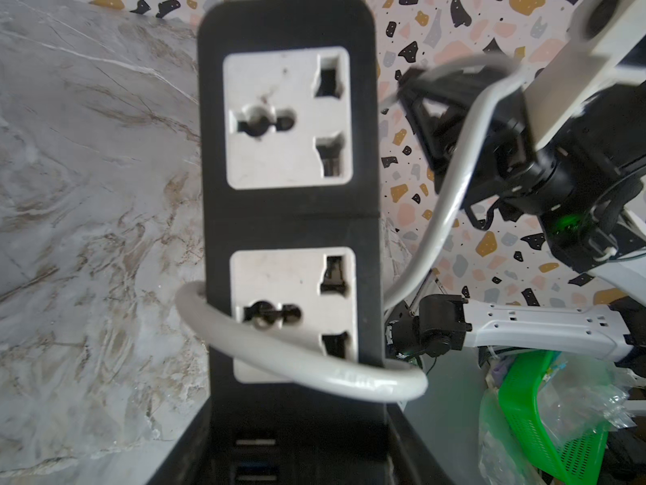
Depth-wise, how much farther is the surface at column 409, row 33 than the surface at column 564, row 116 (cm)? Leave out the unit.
45.0
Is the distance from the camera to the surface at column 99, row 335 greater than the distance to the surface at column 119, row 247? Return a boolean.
false
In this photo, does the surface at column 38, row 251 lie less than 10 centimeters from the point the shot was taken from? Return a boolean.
false
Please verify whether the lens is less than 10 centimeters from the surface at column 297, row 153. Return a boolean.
true
